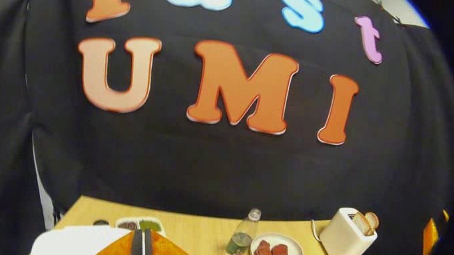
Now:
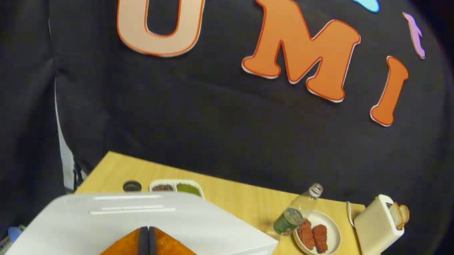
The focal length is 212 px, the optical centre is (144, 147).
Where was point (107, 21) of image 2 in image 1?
[75, 77]
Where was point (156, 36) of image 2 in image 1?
[115, 93]
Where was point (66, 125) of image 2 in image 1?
[44, 173]
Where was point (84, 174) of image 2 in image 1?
[62, 216]
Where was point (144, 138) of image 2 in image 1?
[112, 182]
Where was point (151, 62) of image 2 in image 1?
[113, 117]
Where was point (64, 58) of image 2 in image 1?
[41, 112]
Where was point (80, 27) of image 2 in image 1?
[53, 84]
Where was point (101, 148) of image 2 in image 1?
[76, 192]
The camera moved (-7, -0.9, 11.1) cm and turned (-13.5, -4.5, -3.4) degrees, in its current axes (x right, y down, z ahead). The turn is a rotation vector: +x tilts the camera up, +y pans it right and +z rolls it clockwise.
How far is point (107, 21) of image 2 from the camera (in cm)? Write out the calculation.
In image 1: (75, 77)
Lens distortion: too large to triangulate
Depth ~ 63.6 cm
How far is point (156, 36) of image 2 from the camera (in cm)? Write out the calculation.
In image 1: (115, 93)
Lens distortion: too large to triangulate
Depth ~ 58.1 cm
